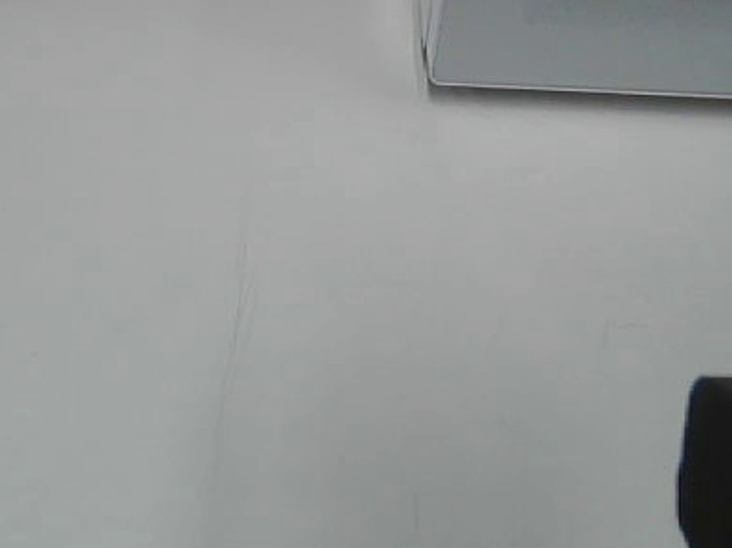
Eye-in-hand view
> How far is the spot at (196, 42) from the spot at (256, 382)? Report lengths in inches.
The 3D distance between the spot at (196, 42) and the spot at (256, 382) comes to 9.6 inches.
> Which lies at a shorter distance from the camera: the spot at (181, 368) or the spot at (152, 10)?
Measured from the camera, the closer of the spot at (181, 368) and the spot at (152, 10) is the spot at (181, 368).
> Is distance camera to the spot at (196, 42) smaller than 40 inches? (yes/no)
yes
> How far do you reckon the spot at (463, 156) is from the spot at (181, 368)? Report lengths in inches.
The segment joining the spot at (463, 156) and the spot at (181, 368) has a length of 7.7 inches.
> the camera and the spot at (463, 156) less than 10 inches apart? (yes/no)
no
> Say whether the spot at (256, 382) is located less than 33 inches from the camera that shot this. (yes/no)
yes
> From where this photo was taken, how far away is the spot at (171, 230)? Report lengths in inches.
Measured from the camera, the spot at (171, 230) is 18.2 inches away.
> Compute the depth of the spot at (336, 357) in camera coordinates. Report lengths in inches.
The camera sees the spot at (336, 357) at a depth of 16.6 inches.
